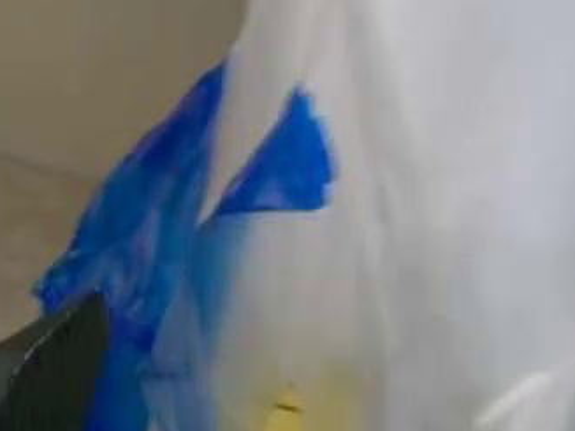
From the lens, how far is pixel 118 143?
2330 millimetres

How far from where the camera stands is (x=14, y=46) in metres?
2.140

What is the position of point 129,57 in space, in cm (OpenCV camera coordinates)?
(-61.8, -45.6, 227.1)

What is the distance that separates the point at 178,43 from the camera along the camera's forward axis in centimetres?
231.3

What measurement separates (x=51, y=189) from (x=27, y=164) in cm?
20.0

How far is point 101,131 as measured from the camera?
2311 mm

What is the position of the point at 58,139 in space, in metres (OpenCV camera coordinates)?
(-0.903, -0.219, 2.271)

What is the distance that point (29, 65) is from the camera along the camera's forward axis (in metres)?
2.170

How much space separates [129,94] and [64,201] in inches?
18.24

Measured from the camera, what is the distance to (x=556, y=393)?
393mm

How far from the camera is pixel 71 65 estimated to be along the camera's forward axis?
221.6 cm

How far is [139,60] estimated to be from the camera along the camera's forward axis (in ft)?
7.505

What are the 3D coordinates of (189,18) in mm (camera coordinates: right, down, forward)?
(-389, -573, 2305)

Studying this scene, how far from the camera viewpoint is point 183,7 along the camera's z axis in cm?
228.9
